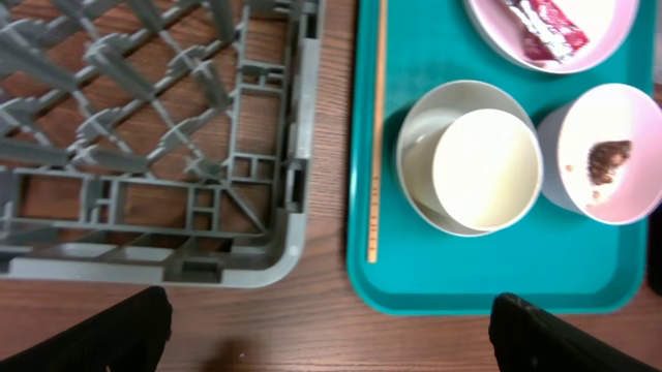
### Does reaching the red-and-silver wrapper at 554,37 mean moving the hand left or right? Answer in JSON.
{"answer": "right"}

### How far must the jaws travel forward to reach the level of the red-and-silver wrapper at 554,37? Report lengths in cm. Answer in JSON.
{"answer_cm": 23.8}

